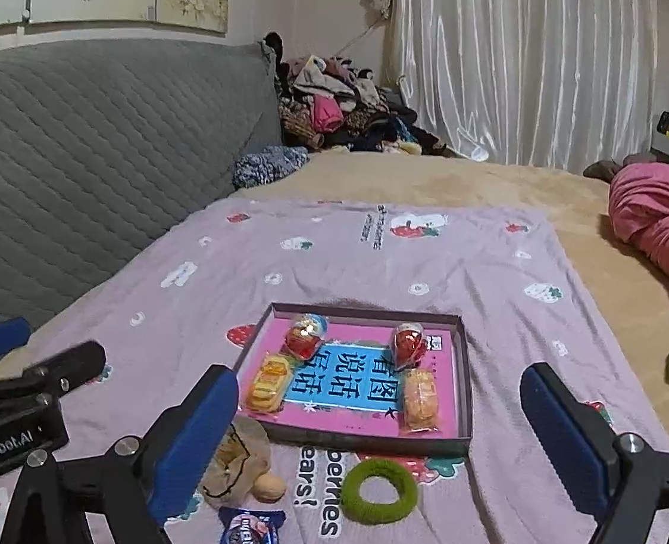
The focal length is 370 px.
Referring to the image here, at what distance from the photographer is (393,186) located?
123.1 cm

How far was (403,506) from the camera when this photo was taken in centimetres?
29.7

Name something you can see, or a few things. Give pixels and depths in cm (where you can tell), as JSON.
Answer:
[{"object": "shallow pink-lined box", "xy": [466, 372], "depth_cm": 45.0}, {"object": "blue cookie packet", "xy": [250, 542], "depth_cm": 26.7}, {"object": "beige scrunchie", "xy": [234, 462], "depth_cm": 33.6}, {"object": "green hair ring", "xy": [380, 490]}]

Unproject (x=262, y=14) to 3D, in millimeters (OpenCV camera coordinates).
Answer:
(-517, -1617, 1873)

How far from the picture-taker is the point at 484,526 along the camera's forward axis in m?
0.272

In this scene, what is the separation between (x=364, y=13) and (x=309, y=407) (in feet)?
9.146

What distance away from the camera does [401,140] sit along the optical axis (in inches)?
80.05

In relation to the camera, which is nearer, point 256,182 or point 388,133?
point 256,182

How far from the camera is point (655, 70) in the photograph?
1747mm

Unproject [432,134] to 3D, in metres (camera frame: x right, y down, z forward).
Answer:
(0.672, -0.968, 2.384)

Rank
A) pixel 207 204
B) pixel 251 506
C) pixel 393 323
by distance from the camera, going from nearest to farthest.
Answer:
pixel 251 506 < pixel 393 323 < pixel 207 204

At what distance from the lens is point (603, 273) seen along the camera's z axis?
65.8 centimetres

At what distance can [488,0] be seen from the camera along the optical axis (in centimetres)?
188.9

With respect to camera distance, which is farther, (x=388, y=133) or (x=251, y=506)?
(x=388, y=133)

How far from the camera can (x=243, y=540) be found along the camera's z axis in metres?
0.269

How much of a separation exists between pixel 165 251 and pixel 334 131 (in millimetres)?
1303

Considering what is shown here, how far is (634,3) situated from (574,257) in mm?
2837

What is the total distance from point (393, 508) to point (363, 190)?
103.4 centimetres
